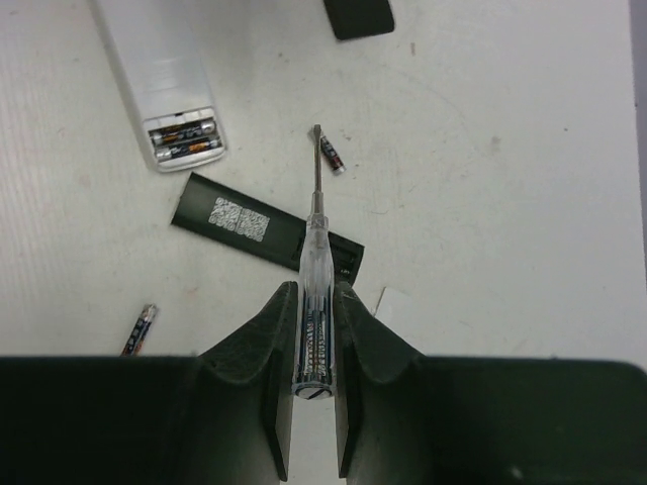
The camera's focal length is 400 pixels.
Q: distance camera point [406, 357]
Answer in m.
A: That's 0.079m.
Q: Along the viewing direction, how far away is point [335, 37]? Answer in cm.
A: Point [335, 37] sits about 33.3cm away.
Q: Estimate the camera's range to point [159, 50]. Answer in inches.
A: I'd estimate 10.4in.
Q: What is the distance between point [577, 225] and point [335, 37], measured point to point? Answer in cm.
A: I'd say 35.4cm.
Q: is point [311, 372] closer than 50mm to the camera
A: No.
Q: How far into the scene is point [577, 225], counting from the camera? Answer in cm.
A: Looks like 46.5cm.
